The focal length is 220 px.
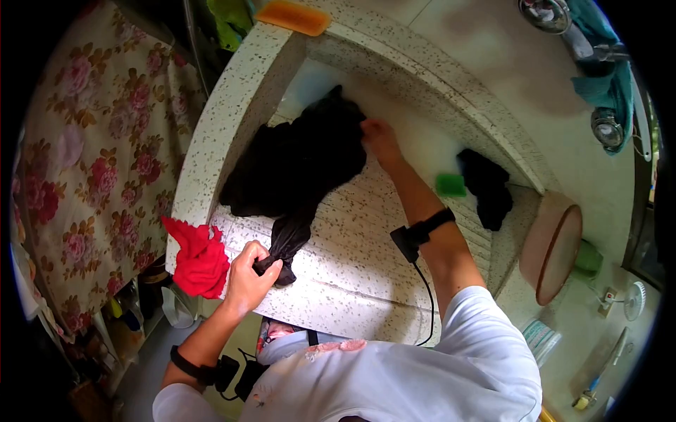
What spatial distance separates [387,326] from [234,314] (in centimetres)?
33.3

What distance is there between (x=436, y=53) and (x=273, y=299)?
53.3cm

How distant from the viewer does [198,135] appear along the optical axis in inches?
11.33

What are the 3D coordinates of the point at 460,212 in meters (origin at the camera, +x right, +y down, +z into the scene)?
(0.383, -0.008, 0.610)

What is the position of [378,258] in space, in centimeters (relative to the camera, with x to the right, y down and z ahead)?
(8.3, 9.3, 45.7)

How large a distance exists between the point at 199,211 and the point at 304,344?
0.346m

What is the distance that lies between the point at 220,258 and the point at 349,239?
256 mm

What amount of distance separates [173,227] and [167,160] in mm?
192

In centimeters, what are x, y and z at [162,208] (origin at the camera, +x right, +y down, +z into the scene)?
(-46.0, -1.9, 42.3)

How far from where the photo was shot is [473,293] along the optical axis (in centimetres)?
22.5

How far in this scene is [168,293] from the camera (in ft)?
2.971

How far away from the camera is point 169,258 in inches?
12.64

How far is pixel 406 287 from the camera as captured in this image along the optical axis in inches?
18.08

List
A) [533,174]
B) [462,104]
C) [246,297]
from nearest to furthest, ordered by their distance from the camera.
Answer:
[246,297] < [462,104] < [533,174]

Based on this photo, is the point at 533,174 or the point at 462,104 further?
the point at 533,174

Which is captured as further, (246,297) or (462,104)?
(462,104)

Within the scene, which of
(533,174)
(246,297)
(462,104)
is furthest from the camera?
(533,174)

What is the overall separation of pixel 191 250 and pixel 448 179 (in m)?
0.638

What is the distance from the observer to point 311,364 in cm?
24.6

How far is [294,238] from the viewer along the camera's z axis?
0.385 m

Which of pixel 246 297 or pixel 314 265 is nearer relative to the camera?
pixel 246 297

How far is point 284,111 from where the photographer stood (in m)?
0.474

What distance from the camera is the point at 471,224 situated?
1.987 feet
